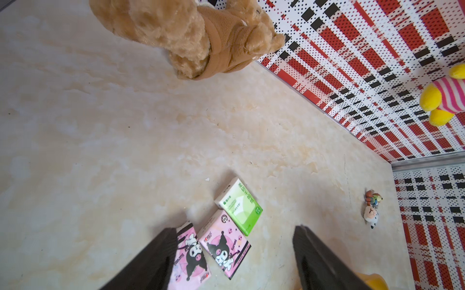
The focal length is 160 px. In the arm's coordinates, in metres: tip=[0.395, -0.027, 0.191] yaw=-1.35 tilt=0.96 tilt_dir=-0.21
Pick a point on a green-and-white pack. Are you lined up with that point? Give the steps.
Green-and-white pack: pixel (236, 200)
Where the gripper would land if lowered vertically: (172, 220)
Offset right in the image: about 0.092 m
Offset up in the image: about 0.026 m
Image right, in the arm's axes = (cos(yaw), sin(yaw)) = (cos(-1.35), sin(-1.35)) = (0.219, -0.976)
Image up, in the arm's axes = (-sin(yaw), cos(yaw)) = (0.976, 0.219)
Move = offset right * image right + offset up * image up = 0.092 * (0.219, -0.976) + 0.026 * (0.976, 0.219) = (0.046, -0.084) m
Goal = tip + move = (0.395, -0.027) + (0.046, -0.084) = (0.441, -0.111) m
Length of the move = sqrt(0.046^2 + (-0.084)^2) = 0.096 m
Lined up (within 0.02 m)? 0.096 >= 0.02, so no
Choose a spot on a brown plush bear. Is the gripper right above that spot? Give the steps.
Brown plush bear: pixel (213, 40)
Where the gripper would land if lowered vertically: (172, 220)
Offset right in the image: about 0.009 m
Offset up in the image: about 0.231 m
Image right, in the arm's axes = (cos(yaw), sin(yaw)) = (cos(-1.35), sin(-1.35)) = (0.219, -0.976)
Image up, in the arm's axes = (-sin(yaw), cos(yaw)) = (0.976, 0.219)
Move = offset right * image right + offset up * image up = 0.009 * (0.219, -0.976) + 0.231 * (0.976, 0.219) = (0.227, 0.042) m
Goal = tip + move = (0.395, -0.027) + (0.227, 0.042) = (0.622, 0.015) m
Length of the move = sqrt(0.227^2 + 0.042^2) = 0.231 m
Lined up (within 0.02 m)? 0.231 >= 0.02, so no
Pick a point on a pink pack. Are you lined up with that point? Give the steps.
Pink pack: pixel (223, 241)
Where the gripper would land if lowered vertically: (172, 220)
Offset right in the image: about 0.072 m
Offset up in the image: about -0.027 m
Image right, in the arm's axes = (cos(yaw), sin(yaw)) = (cos(-1.35), sin(-1.35)) = (0.219, -0.976)
Image up, in the arm's axes = (-sin(yaw), cos(yaw)) = (0.976, 0.219)
Move = offset right * image right + offset up * image up = 0.072 * (0.219, -0.976) + (-0.027) * (0.976, 0.219) = (-0.011, -0.076) m
Goal = tip + move = (0.395, -0.027) + (-0.011, -0.076) = (0.384, -0.103) m
Length of the move = sqrt((-0.011)^2 + (-0.076)^2) = 0.077 m
Lined up (within 0.02 m)? 0.077 >= 0.02, so no
